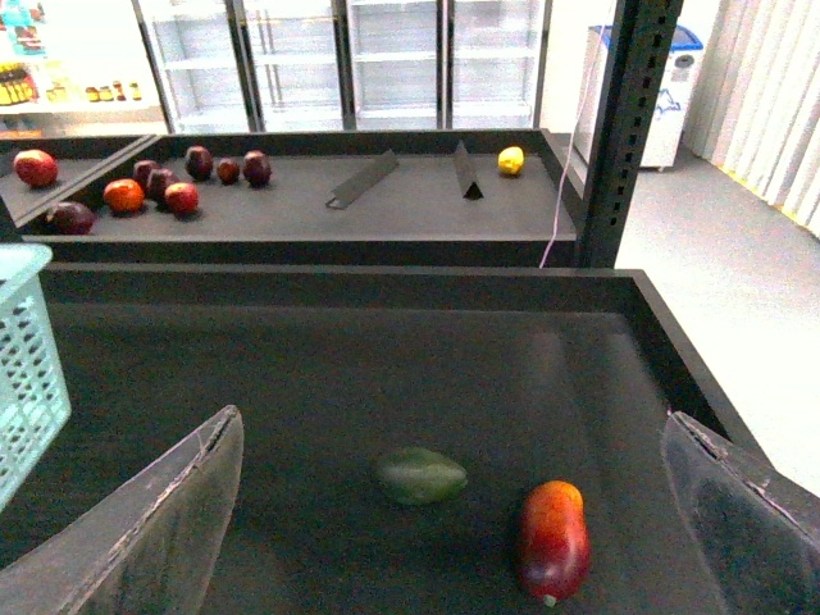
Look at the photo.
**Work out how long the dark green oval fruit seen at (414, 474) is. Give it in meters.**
About 0.093 meters, I think.

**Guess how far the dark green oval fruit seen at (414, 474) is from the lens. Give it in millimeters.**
Roughly 525 millimeters from the viewpoint.

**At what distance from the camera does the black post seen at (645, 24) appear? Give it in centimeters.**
Roughly 63.8 centimeters from the viewpoint.

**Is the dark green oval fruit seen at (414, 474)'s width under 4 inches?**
yes

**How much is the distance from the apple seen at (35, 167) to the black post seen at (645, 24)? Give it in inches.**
Best guess: 60.5 inches.

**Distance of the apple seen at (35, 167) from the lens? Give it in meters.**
I'd say 1.399 meters.

